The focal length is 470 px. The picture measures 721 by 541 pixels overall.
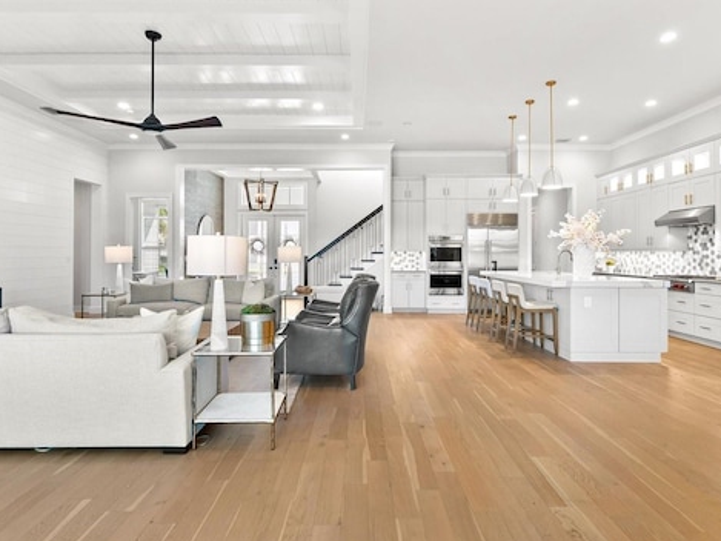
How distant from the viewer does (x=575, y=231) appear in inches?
218

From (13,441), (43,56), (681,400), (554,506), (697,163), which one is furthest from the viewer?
(697,163)

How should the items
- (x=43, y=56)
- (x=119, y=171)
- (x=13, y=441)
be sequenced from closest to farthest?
1. (x=13, y=441)
2. (x=43, y=56)
3. (x=119, y=171)

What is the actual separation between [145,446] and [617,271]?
8478mm

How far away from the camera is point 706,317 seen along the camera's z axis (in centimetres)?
582

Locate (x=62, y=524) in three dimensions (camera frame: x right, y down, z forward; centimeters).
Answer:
(-130, 111, 215)

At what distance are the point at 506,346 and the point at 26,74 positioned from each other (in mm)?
6878

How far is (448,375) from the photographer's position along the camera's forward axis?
4612mm

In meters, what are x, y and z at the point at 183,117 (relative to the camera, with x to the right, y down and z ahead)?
(-2.77, -2.41, 7.35)

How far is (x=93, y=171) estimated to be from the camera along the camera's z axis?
8.53 m

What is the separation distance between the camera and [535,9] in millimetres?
4018

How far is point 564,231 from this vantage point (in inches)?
220

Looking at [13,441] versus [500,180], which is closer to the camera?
[13,441]

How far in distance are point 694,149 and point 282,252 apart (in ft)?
22.3

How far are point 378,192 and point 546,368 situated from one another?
781cm

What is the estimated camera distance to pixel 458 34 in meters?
4.49

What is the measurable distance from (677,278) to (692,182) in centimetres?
139

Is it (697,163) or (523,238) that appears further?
(523,238)

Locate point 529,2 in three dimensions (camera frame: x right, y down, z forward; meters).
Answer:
(1.46, -2.32, 3.90)

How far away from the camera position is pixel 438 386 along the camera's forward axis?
14.0 feet

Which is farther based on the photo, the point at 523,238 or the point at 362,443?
the point at 523,238

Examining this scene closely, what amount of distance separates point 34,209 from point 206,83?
3310mm

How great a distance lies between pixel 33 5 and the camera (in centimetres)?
415
